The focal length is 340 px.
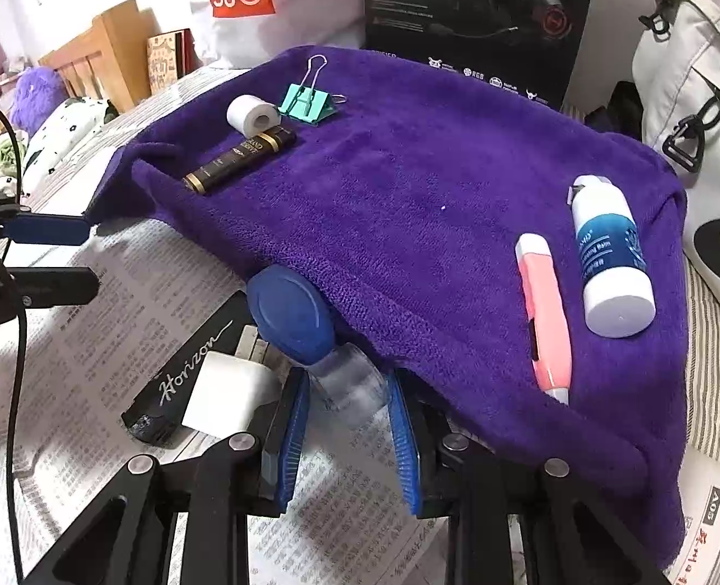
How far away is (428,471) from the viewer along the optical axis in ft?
0.234

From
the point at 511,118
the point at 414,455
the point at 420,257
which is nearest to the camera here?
the point at 414,455

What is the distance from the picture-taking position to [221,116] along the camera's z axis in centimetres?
21.7

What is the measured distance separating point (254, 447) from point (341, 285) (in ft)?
0.185

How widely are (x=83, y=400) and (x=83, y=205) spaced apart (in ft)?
0.551

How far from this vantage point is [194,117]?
0.660 ft

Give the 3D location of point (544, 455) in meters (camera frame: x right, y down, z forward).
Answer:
(0.061, 0.053, 0.091)

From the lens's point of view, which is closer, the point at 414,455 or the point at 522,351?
the point at 414,455

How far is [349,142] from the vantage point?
20.8cm

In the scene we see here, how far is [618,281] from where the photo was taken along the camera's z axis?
4.32 inches

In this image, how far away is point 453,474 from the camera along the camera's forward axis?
0.071 metres

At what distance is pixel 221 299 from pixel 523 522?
14.9cm

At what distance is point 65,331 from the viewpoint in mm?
139

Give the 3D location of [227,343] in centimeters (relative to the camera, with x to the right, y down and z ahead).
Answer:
(-5.3, 2.0, 12.8)

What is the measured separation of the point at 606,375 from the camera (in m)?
0.120

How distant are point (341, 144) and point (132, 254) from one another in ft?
0.489

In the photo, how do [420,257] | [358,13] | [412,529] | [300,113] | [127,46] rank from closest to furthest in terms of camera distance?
[412,529]
[420,257]
[300,113]
[358,13]
[127,46]

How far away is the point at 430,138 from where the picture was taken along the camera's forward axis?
0.212 meters

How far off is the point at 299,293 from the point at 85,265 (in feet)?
0.558

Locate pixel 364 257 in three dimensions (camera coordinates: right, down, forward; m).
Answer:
(0.002, -0.016, 0.156)

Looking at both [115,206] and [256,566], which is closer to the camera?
[256,566]

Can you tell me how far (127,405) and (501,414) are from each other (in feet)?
0.496

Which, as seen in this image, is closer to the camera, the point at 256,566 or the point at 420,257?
the point at 256,566
